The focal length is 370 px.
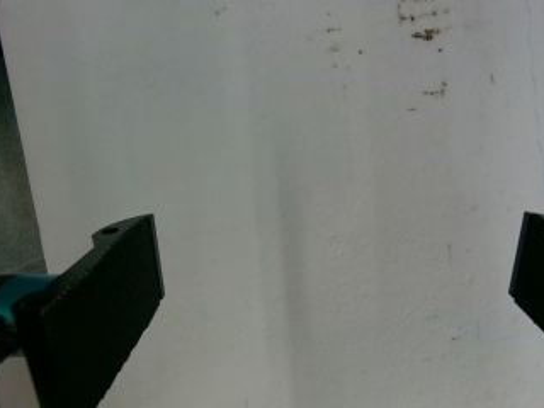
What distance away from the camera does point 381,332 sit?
222 mm

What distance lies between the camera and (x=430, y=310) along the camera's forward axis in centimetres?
22.1

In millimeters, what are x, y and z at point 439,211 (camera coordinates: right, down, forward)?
(101, 5, 217)

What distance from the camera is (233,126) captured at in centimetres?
21.6

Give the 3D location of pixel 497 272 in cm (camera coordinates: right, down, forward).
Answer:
(13.9, 4.3, 21.9)

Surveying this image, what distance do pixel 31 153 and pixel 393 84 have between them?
8.41 inches

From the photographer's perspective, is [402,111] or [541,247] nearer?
[541,247]

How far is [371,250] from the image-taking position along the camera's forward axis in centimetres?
22.0

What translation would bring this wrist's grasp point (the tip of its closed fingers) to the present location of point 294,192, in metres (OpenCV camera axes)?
(-0.002, -0.013, 0.107)

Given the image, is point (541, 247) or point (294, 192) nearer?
point (541, 247)

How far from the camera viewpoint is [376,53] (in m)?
0.21

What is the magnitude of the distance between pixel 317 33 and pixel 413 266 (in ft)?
0.49

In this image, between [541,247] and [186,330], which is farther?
[186,330]

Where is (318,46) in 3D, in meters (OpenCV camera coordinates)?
(0.027, -0.091, 0.211)

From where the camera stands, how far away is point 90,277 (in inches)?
2.85

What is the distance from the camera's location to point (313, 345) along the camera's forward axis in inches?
8.81

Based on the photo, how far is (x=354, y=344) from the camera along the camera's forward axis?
0.22 m

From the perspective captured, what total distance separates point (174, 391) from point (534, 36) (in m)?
0.30

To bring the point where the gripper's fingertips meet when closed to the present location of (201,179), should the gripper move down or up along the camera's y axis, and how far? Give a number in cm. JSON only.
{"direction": "up", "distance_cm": 2.1}

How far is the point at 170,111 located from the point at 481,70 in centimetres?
18.4

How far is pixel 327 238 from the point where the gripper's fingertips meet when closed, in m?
0.11

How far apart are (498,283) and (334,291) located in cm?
10.3

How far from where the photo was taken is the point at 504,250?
21.8 centimetres

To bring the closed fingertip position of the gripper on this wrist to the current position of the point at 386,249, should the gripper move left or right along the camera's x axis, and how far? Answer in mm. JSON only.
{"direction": "right", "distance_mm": 54}

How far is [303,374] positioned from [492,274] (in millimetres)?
132
